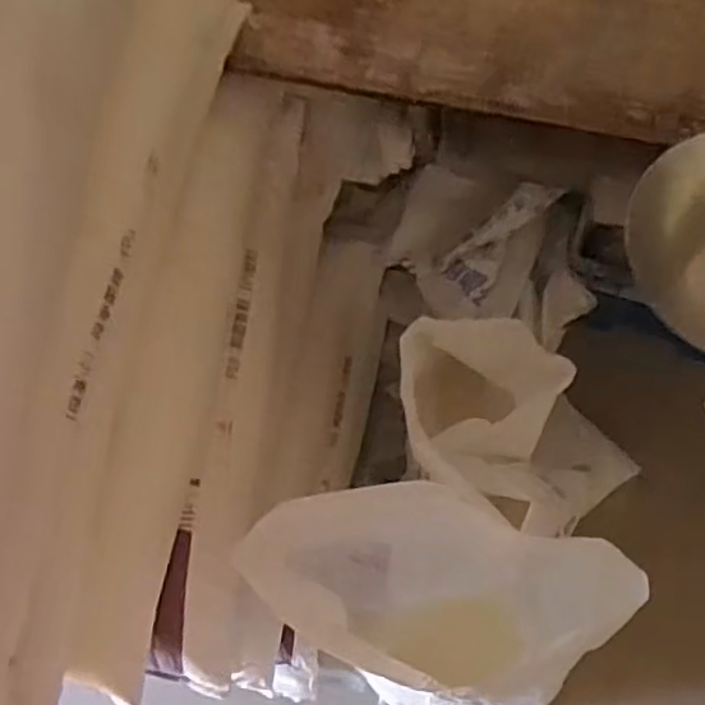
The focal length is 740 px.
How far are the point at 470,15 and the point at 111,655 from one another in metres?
0.74

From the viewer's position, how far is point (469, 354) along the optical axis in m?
0.93

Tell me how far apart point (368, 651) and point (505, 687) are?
178 millimetres

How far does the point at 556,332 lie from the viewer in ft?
4.29

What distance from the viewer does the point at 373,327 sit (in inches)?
53.71

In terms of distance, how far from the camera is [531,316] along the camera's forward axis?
51.25 inches

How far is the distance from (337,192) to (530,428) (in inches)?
18.57

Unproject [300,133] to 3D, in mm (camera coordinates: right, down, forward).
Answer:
(-42, -250, 1046)

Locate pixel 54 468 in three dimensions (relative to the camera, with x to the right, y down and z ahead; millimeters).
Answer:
(-230, 106, 668)

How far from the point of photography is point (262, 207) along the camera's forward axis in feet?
3.26

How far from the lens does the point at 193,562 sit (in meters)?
0.87

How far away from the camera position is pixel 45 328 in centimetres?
63.2

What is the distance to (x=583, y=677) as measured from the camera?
1192mm

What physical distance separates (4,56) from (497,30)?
474 millimetres

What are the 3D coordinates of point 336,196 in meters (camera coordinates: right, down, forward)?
(-0.002, -0.207, 1.196)

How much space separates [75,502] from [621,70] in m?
0.68

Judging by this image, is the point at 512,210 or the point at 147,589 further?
the point at 512,210

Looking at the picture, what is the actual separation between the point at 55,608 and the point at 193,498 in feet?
0.70

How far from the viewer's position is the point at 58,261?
0.64 meters
